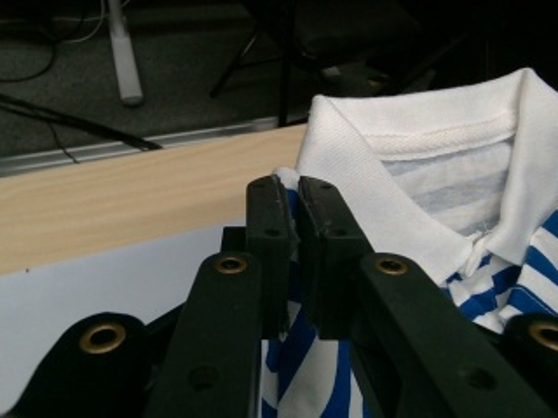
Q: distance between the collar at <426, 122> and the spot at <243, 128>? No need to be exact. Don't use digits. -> One hundred thirteen centimetres
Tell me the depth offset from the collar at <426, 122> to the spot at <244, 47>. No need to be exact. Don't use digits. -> Eighty-six centimetres
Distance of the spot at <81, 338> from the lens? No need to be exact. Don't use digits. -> Six centimetres
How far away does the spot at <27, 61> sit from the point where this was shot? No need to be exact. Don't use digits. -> One hundred twenty-five centimetres
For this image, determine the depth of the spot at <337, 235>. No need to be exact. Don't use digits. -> Eight centimetres
